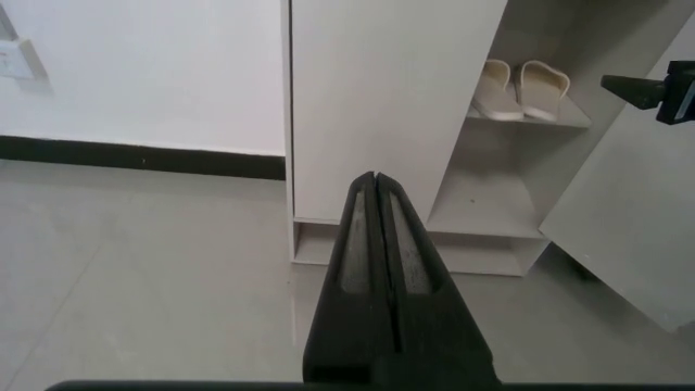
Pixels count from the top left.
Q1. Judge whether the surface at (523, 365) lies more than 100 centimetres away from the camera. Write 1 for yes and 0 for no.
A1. 0

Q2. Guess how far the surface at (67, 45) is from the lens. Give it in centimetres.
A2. approximately 75.5 centimetres

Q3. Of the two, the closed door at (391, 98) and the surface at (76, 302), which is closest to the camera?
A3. the closed door at (391, 98)

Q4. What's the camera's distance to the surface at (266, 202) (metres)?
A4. approximately 0.923 metres

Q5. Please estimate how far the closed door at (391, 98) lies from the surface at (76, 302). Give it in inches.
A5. approximately 28.7 inches

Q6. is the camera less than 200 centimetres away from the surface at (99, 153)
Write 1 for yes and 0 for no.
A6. 1

